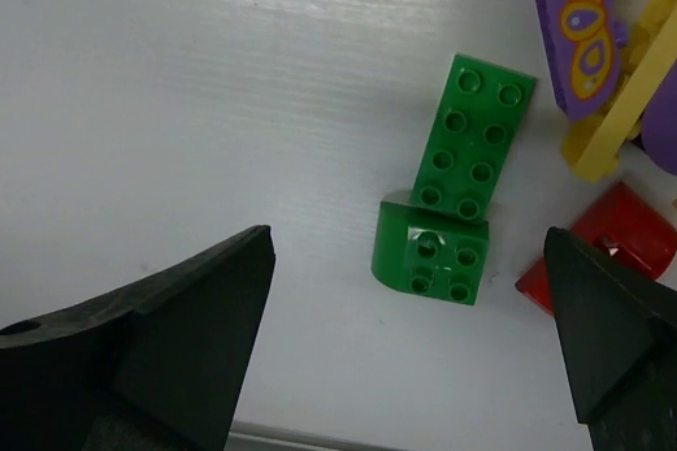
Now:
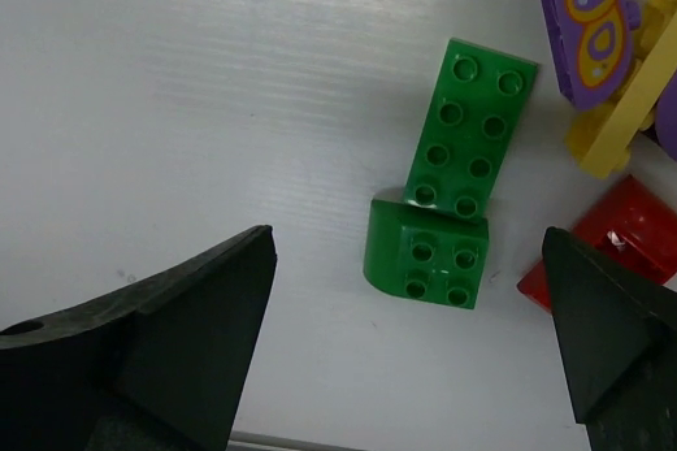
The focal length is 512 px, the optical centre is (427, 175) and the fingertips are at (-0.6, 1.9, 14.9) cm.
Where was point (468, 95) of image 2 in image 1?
[471, 105]
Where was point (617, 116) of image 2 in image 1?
[607, 126]
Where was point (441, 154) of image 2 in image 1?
[445, 159]
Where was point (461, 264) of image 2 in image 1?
[463, 262]
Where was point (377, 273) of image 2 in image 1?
[384, 270]
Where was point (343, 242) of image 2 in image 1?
[352, 241]
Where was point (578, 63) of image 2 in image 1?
[571, 77]
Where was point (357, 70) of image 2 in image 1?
[370, 81]
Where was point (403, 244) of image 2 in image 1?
[409, 242]
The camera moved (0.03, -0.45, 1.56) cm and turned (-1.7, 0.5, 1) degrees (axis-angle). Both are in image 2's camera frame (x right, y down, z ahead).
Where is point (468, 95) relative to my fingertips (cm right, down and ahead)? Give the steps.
Same point in image 1: (471, 105)
Lens distortion: small
Without the rotation = (471, 105) rotated by (1.7, -0.5, -1) degrees = (465, 89)
Disparity in y = 89 - 95 = -6 px, too small to triangulate
Estimated depth ≈ 18.0 cm
Right of the camera = (x - centre x) · depth / focal length = (468 - 427) · 18.0 / 512 = 1.4 cm
Down from the camera = (y - centre y) · depth / focal length = (95 - 175) · 18.0 / 512 = -2.8 cm
Offset = (right, down, depth) - fingertips = (1.4, -2.8, 18.0) - (-0.6, 1.9, 14.9) = (2.0, -4.7, 3.1) cm
Between the fingers? no
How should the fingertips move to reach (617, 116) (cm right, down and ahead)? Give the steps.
Same point in image 1: (607, 126)
Lens distortion: small, but there's too little parallax to triangulate reliably
Estimated depth ≈ 15.6 cm
Right of the camera = (x - centre x) · depth / focal length = (617 - 427) · 15.6 / 512 = 5.8 cm
Down from the camera = (y - centre y) · depth / focal length = (116 - 175) · 15.6 / 512 = -1.8 cm
Offset = (right, down, depth) - fingertips = (5.8, -1.8, 15.6) - (-0.6, 1.9, 14.9) = (6.4, -3.7, 0.7) cm
Between the fingers? no
